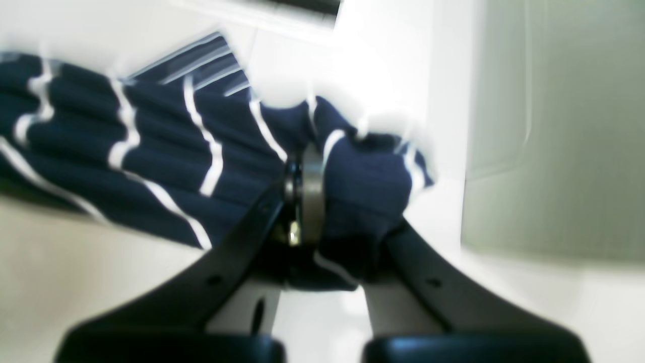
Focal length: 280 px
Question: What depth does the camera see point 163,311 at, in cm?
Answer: 4.9

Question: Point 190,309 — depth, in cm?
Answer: 5.0

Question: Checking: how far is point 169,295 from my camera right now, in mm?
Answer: 54

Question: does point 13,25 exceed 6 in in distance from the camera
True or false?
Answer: True

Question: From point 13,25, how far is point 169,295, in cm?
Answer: 41.8

